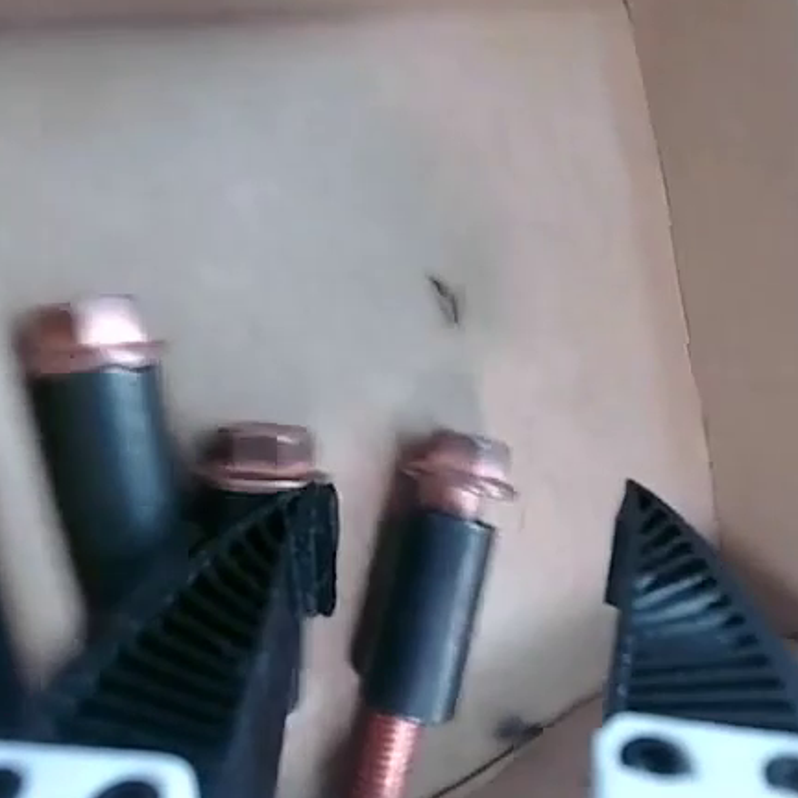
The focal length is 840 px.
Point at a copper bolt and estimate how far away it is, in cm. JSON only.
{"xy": [253, 457], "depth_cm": 13.5}
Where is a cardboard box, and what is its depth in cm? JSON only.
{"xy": [257, 132], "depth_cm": 15.2}
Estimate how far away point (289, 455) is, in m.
0.137
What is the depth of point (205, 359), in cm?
14.8
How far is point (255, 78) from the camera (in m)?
0.152
